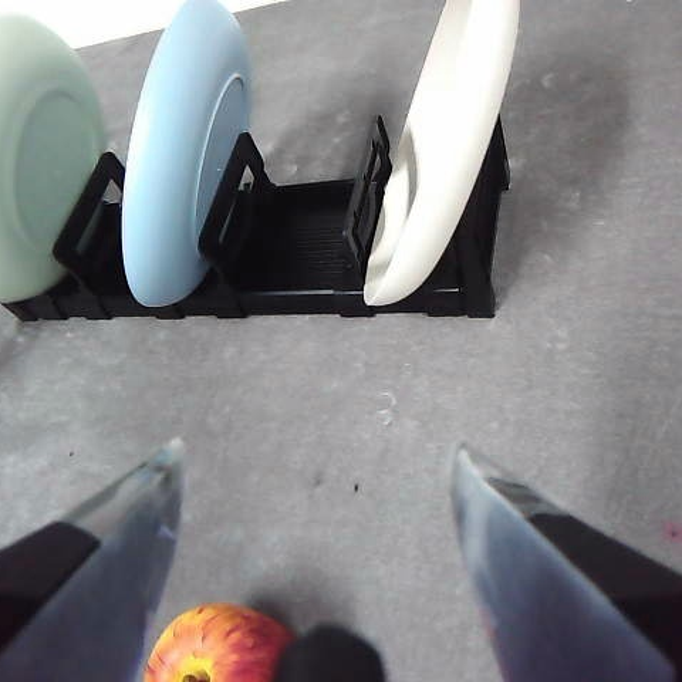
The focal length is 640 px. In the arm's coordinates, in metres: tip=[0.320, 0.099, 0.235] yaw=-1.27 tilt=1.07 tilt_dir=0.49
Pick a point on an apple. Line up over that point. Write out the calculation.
Apple: pixel (216, 644)
Spot straight below the gripper: (466, 680)
Gap right in the image ≈ -0.101 m
Gap up in the image ≈ 0.008 m
Image right, in the arm's axes = (cos(yaw), sin(yaw)) = (cos(-1.27), sin(-1.27)) = (0.296, -0.955)
Image up, in the arm's axes = (-sin(yaw), cos(yaw)) = (0.955, 0.296)
Move = gap right × image right + gap up × image up = -0.101 × (0.296, -0.955) + 0.008 × (0.955, 0.296) = (-0.022, 0.099) m
Target = tip + move = (0.320, 0.099) + (-0.022, 0.099) = (0.298, 0.198) m
Distance to move = √((-0.022)² + 0.099²) = 0.101 m
Lined up before the move (within 0.02 m)? 0.101 ≥ 0.02, so no
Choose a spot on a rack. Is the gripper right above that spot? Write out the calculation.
Rack: pixel (282, 242)
Spot straight below the gripper: (466, 680)
Gap right in the image ≈ -0.096 m
Gap up in the image ≈ 0.303 m
Image right, in the arm's axes = (cos(yaw), sin(yaw)) = (cos(-1.27), sin(-1.27)) = (0.296, -0.955)
Image up, in the arm's axes = (-sin(yaw), cos(yaw)) = (0.955, 0.296)
Move = gap right × image right + gap up × image up = -0.096 × (0.296, -0.955) + 0.303 × (0.955, 0.296) = (0.261, 0.181) m
Target = tip + move = (0.320, 0.099) + (0.261, 0.181) = (0.581, 0.280) m
Distance to move = √(0.261² + 0.181²) = 0.318 m
Lined up (within 0.02 m)? 0.318 ≥ 0.02, so no
